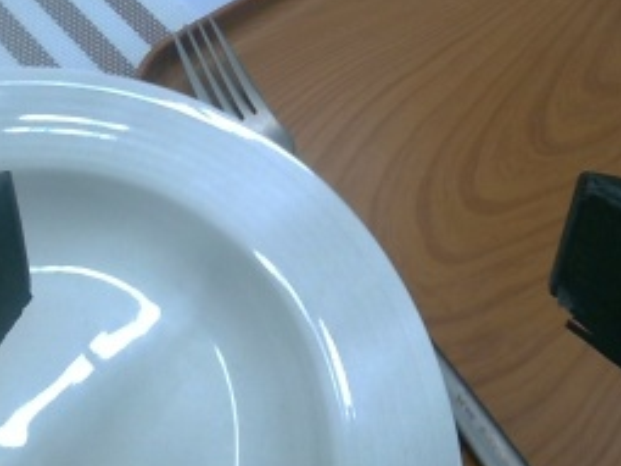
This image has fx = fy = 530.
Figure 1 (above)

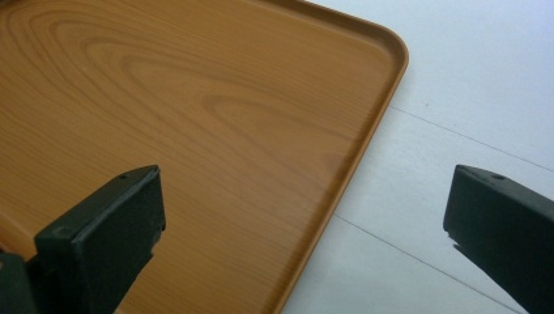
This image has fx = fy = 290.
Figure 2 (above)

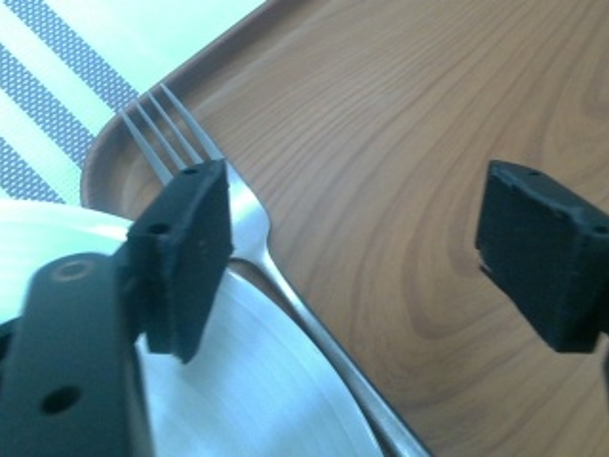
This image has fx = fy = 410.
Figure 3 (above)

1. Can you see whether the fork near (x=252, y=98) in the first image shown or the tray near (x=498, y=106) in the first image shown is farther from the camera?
The tray is farther.
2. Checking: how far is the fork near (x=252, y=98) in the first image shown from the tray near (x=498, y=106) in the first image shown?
About 10.5 cm apart.
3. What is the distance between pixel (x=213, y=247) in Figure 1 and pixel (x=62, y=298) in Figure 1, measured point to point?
Straight line: 4.9 cm.
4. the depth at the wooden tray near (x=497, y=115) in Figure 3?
Somewhere near 16.5 cm.
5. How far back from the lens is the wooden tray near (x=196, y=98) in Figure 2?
21.5 cm or so.
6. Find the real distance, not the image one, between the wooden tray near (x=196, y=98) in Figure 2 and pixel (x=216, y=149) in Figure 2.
~4.8 cm
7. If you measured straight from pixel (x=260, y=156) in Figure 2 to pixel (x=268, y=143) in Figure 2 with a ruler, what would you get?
Straight line: 1.1 cm.
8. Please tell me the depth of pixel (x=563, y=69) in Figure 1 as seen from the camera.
25.1 cm, roughly.
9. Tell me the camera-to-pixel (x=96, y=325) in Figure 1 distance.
15.2 cm.
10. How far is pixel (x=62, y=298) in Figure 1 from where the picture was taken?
15.3 cm from the camera.
